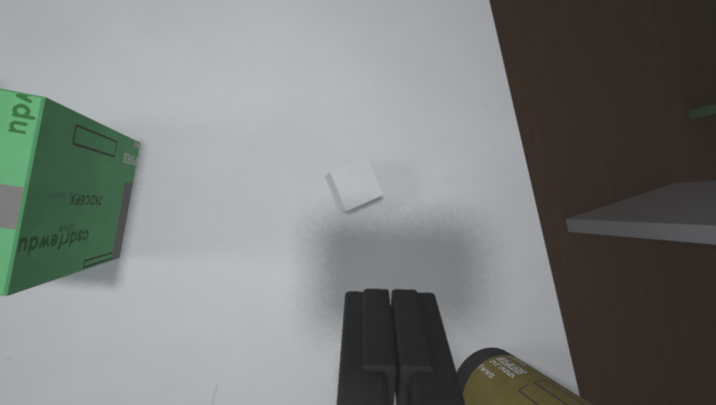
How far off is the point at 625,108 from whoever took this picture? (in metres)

Roughly 1.214m.

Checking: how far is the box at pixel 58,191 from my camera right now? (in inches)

Roughly 5.6in from the viewpoint.

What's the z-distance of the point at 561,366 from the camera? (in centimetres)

Approximately 29.3cm.

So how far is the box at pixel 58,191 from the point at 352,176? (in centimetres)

~14.6cm

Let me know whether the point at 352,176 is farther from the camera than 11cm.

yes

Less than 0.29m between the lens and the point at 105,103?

yes

